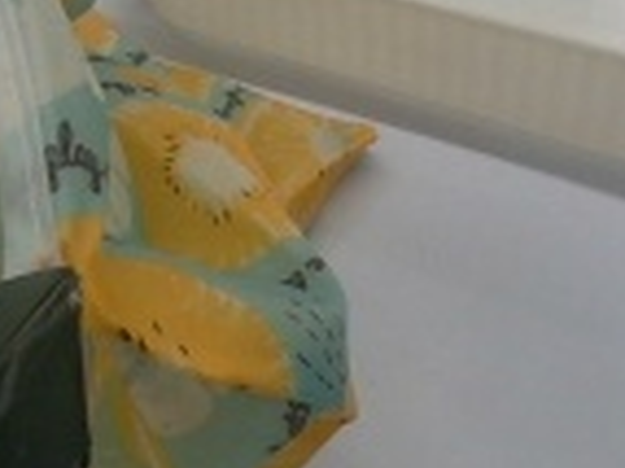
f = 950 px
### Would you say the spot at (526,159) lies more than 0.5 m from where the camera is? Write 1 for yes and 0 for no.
0

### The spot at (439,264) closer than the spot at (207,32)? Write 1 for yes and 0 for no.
1

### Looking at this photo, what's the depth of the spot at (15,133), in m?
0.131

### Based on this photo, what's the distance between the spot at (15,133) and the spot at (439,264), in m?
0.142

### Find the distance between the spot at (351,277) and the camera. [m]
0.250

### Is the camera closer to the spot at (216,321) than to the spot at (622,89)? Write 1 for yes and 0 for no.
1

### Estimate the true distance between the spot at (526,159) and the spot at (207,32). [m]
0.112

